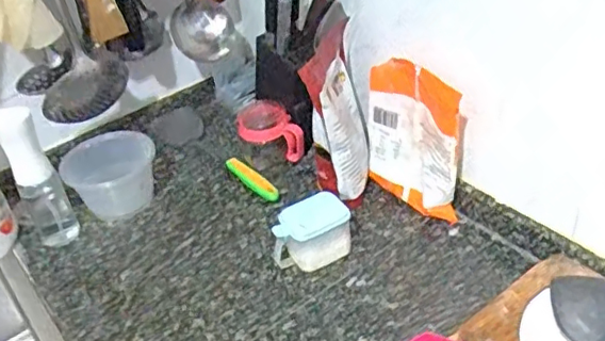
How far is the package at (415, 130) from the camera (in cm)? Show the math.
Edges: (416, 64), (412, 207)
Actual span ≈ 19.7 cm
Apparent span = sqrt((416 - 412)^2 + (207 - 64)^2) = 143 px
Focal length ≈ 610 px
Distance = focal length * actual span / apparent span = 610 * 19.7 / 143 = 84.0 cm
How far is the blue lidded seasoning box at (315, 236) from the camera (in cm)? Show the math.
Edges: (313, 194), (313, 271)
Actual span ≈ 10.4 cm
Apparent span = 271 - 194 = 77 px
Distance = focal length * actual span / apparent span = 610 * 10.4 / 77 = 82.4 cm
